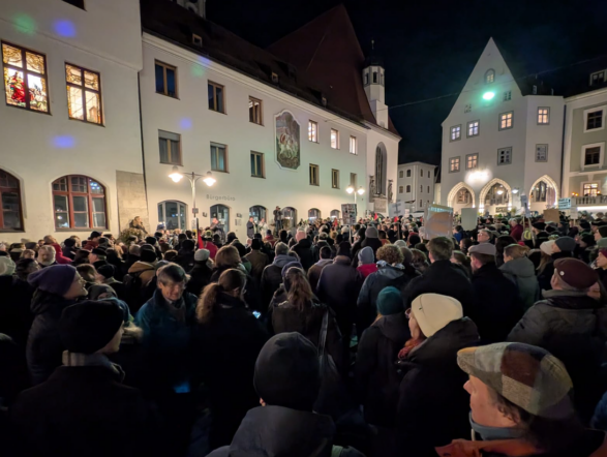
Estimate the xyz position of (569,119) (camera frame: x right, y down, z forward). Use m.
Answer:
(22.72, -9.23, 29.15)

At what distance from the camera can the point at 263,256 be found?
608 cm

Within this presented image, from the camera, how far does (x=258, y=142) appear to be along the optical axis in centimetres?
2187

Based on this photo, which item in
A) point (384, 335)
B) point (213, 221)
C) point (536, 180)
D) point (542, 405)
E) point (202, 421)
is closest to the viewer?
point (542, 405)

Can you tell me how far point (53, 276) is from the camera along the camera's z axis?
2.80 m

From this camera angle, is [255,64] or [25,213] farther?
[255,64]

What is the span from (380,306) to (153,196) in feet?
51.1

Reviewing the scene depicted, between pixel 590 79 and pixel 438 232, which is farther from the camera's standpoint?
pixel 590 79

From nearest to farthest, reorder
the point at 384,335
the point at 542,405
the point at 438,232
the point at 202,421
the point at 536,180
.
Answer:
the point at 542,405
the point at 384,335
the point at 202,421
the point at 438,232
the point at 536,180

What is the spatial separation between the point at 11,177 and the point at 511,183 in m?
33.4

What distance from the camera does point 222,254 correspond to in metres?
4.42

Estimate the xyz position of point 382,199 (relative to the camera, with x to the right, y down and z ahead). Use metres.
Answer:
(7.80, -2.81, 33.77)

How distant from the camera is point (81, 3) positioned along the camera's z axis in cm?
1376

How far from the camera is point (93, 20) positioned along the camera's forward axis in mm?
14036

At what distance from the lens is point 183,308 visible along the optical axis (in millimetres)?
3182

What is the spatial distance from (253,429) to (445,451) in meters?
0.76

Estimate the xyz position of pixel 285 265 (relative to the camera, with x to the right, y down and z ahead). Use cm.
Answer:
(-25, 55, 502)

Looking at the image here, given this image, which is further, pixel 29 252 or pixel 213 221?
pixel 213 221

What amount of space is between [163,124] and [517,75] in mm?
30717

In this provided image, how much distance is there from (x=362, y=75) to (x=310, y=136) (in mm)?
13534

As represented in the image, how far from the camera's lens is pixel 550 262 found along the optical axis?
495 cm

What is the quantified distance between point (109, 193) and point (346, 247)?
1266 centimetres

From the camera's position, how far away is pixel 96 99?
46.8 ft
